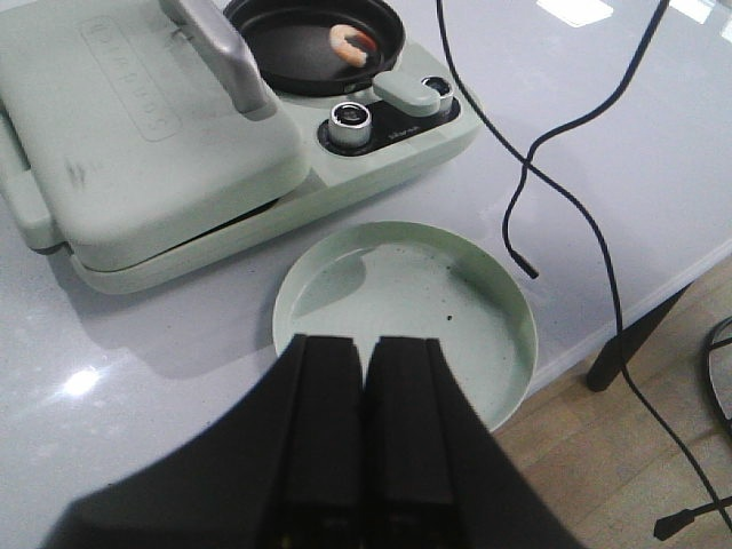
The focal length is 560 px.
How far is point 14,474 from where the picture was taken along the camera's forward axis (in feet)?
1.09

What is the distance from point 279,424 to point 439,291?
1.167 ft

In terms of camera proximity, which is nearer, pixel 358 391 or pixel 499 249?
pixel 358 391

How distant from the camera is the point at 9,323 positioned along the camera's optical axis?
15.34 inches

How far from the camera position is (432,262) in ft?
1.47

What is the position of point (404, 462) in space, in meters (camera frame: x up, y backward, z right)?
(-0.029, -0.077, 0.005)

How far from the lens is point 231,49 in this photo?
0.36 meters

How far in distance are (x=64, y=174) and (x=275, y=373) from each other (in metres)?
0.31

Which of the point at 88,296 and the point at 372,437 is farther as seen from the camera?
the point at 88,296

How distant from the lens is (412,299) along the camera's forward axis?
1.392 feet

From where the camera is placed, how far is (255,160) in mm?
364

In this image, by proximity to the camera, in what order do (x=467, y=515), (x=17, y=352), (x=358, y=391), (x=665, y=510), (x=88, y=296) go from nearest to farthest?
(x=467, y=515)
(x=358, y=391)
(x=17, y=352)
(x=88, y=296)
(x=665, y=510)

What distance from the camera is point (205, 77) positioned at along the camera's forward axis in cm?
39.8

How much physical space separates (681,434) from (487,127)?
102.6cm

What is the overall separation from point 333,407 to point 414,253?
0.36m

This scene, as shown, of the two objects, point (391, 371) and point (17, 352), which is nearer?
point (391, 371)

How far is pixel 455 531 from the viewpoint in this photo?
0.227 feet

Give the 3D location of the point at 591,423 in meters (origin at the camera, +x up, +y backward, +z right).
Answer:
(-0.382, -1.237, 0.492)

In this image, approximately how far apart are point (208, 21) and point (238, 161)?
99mm

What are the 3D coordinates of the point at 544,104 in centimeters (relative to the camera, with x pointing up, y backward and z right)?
(15.3, -59.6, 18.8)

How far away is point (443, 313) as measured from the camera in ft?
1.37

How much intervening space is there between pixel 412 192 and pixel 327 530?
1.439 ft

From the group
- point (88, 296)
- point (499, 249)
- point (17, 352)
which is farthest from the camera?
point (499, 249)
